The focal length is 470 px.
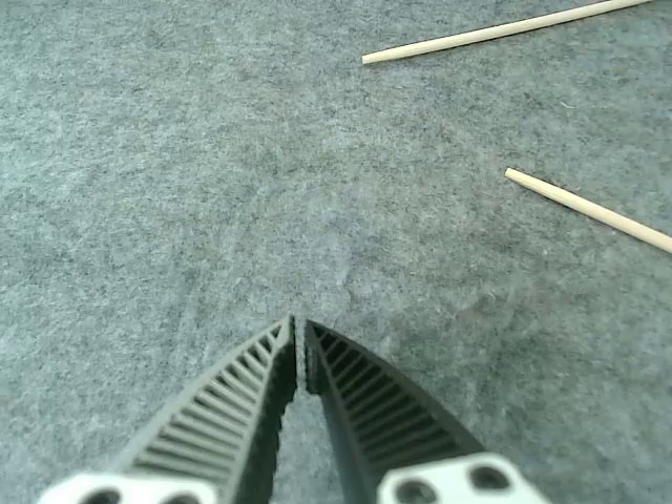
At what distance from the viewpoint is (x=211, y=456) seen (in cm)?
8.4

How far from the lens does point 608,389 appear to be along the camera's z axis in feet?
0.567

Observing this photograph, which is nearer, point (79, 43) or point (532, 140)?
point (532, 140)

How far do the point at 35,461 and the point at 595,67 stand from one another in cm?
31.3

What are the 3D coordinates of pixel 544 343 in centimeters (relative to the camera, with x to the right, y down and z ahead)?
(8.0, 3.5, 18.1)

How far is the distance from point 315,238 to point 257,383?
10.5 cm

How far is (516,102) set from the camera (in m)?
0.245

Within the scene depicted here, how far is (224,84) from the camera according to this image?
0.817 ft

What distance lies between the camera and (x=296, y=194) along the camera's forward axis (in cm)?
21.5

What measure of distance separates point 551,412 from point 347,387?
10.2 centimetres

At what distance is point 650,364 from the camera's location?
177mm

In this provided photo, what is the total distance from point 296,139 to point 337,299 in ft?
0.287

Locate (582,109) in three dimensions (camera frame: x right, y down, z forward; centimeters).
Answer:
(12.7, -7.3, 24.2)

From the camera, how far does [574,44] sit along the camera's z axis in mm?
267

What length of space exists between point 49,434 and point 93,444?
16 mm

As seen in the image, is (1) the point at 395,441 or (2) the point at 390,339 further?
(2) the point at 390,339

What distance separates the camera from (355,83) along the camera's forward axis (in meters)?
0.250

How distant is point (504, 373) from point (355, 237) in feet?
0.259

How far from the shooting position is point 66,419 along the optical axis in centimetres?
16.6

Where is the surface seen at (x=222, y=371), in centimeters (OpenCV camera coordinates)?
(-2.5, 2.7, 10.8)

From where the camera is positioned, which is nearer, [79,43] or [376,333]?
[376,333]

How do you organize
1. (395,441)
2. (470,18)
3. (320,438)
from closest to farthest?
1. (395,441)
2. (320,438)
3. (470,18)

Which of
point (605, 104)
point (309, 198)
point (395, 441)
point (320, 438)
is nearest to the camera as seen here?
point (395, 441)
